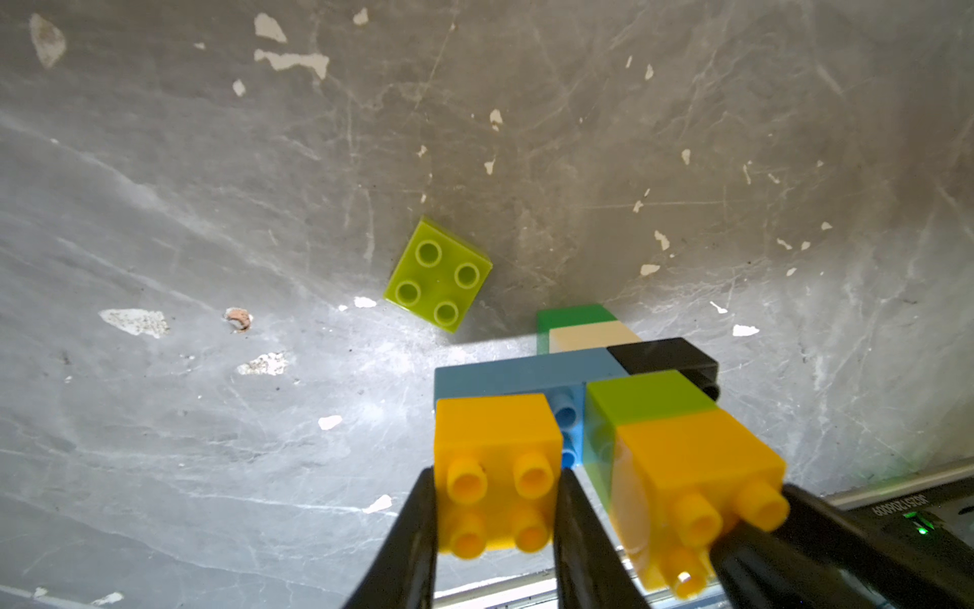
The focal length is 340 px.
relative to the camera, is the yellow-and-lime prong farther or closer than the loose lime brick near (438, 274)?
Closer

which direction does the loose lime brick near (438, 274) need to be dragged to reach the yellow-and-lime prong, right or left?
Right

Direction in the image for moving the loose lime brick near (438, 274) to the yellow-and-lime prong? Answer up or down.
Down

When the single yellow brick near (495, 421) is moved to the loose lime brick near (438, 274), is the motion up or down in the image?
Up

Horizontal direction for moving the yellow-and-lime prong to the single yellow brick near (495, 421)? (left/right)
Left

